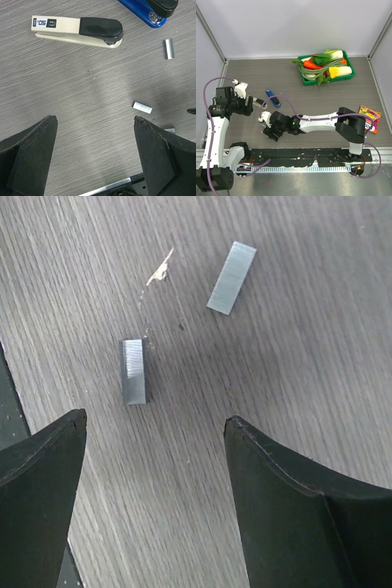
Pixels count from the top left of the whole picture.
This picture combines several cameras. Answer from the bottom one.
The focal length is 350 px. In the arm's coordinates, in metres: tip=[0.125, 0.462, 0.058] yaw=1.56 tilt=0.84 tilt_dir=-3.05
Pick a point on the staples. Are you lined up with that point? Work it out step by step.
Staples: at (133, 371)
Where the gripper would land if lowered straight down: (163, 407)
Error right in the picture ~ -0.016 m
Error up in the picture ~ 0.019 m
Picture right, in the arm's axes = (cos(yaw), sin(yaw)) = (cos(1.56), sin(1.56)) = (0.011, 1.000)
Picture up, in the arm's axes = (-sin(yaw), cos(yaw)) = (-1.000, 0.011)
Move = error right * picture right + error up * picture up = -0.016 * (0.011, 1.000) + 0.019 * (-1.000, 0.011) = (-0.019, -0.016) m
Goal = tip + move = (0.125, 0.462) + (-0.019, -0.016) = (0.106, 0.446) m
Distance to move = sqrt((-0.019)**2 + (-0.016)**2) = 0.025 m
Lined up (within 0.02 m)? 0.025 >= 0.02, so no
